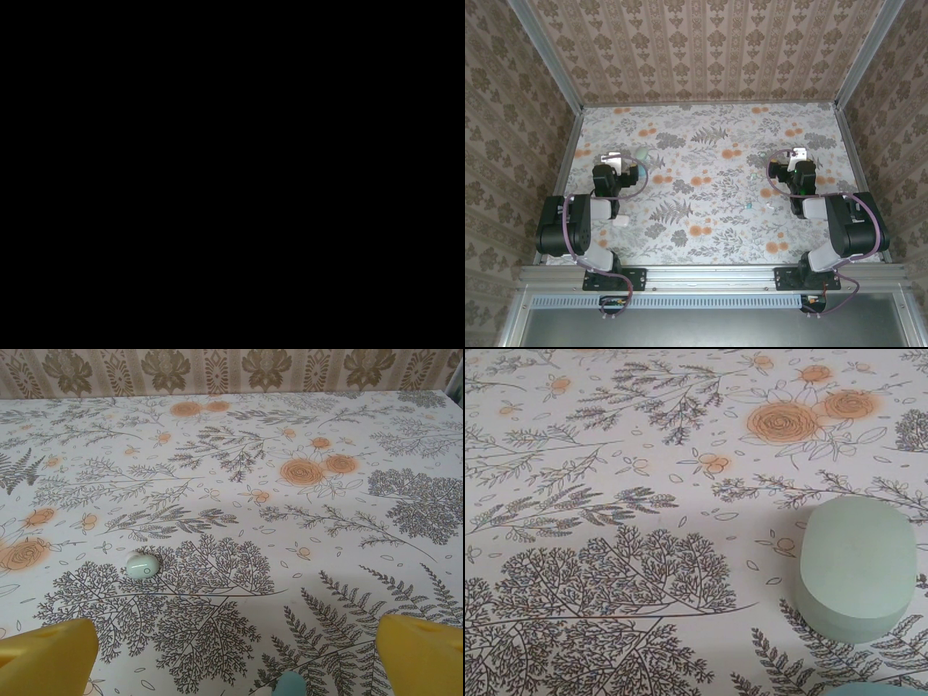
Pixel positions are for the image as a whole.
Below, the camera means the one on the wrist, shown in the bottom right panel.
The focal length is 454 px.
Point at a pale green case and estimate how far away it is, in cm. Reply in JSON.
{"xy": [857, 567], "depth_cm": 16.2}
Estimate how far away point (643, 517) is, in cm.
22.5
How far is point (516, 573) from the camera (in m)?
0.211
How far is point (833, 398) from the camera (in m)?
0.269
